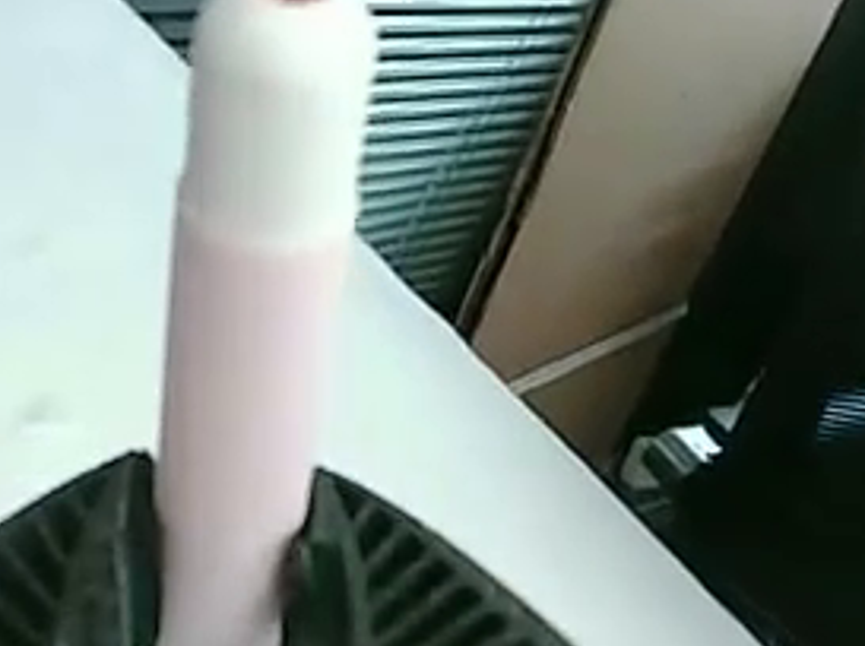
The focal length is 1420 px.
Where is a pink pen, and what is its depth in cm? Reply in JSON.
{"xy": [286, 33], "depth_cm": 11.3}
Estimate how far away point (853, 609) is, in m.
0.65
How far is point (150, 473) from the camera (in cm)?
13.4
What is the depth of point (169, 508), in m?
0.13
